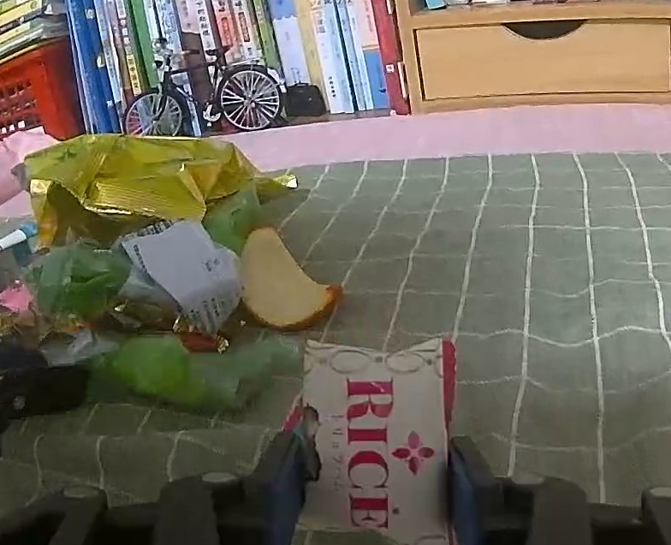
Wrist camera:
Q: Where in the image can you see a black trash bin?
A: I don't see a black trash bin.
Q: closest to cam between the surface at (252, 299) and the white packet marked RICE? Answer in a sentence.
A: Comparing the surface at (252, 299) with the white packet marked RICE, the nearer to the camera is the white packet marked RICE.
